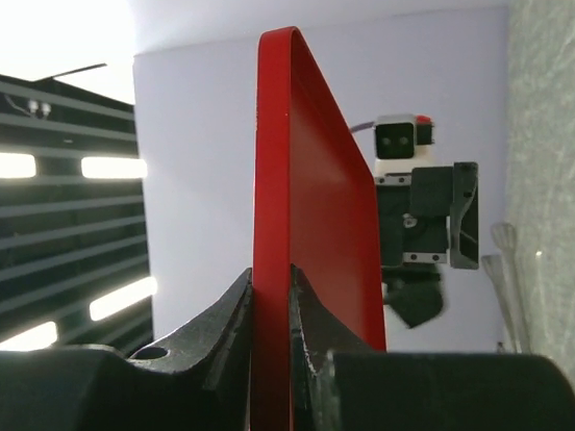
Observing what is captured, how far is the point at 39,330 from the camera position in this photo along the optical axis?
2619 millimetres

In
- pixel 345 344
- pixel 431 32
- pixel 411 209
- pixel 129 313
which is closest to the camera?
pixel 345 344

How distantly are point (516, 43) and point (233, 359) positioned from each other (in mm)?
889

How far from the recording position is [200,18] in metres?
0.820

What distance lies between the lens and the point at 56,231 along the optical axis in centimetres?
274.2

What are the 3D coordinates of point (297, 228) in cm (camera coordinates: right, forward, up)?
(0.4, 16.9, -0.5)

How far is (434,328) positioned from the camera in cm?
92.5

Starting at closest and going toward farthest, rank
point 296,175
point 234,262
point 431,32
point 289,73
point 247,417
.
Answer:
point 247,417, point 289,73, point 296,175, point 431,32, point 234,262

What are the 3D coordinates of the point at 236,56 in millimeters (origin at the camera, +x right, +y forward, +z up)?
(-117, 956, 369)

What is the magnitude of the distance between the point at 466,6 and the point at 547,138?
377 mm

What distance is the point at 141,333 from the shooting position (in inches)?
140.66

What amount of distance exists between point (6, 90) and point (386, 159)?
2584 mm

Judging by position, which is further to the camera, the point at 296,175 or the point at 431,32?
the point at 431,32

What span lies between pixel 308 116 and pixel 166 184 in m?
0.889

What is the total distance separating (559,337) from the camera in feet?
1.882

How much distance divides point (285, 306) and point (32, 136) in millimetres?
2905

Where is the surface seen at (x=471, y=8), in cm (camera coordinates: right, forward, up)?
(37.7, 83.7, 42.3)

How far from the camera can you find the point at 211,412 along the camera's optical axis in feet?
0.212

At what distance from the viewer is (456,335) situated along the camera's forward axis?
915 millimetres

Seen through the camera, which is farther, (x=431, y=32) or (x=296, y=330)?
(x=431, y=32)

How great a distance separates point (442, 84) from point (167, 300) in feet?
2.747

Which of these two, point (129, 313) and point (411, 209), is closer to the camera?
point (411, 209)

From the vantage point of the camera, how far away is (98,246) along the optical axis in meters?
3.127
